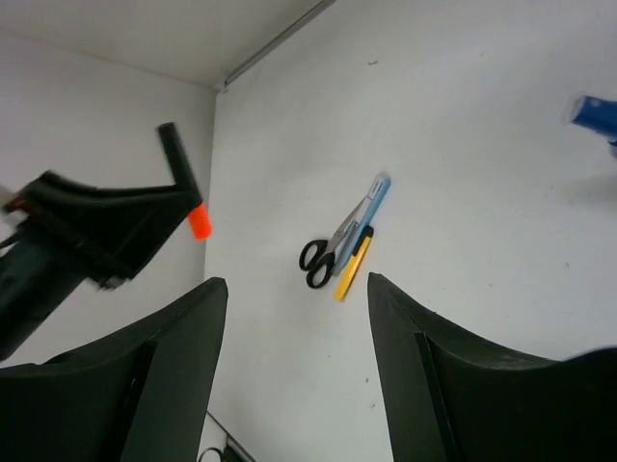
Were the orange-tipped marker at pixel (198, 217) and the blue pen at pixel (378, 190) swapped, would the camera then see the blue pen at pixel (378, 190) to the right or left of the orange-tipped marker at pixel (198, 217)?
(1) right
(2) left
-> (2)
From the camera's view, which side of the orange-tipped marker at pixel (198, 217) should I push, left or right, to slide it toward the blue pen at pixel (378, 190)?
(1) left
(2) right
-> (1)
